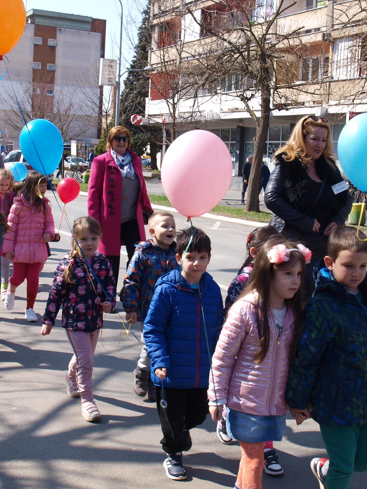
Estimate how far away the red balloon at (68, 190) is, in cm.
743.4
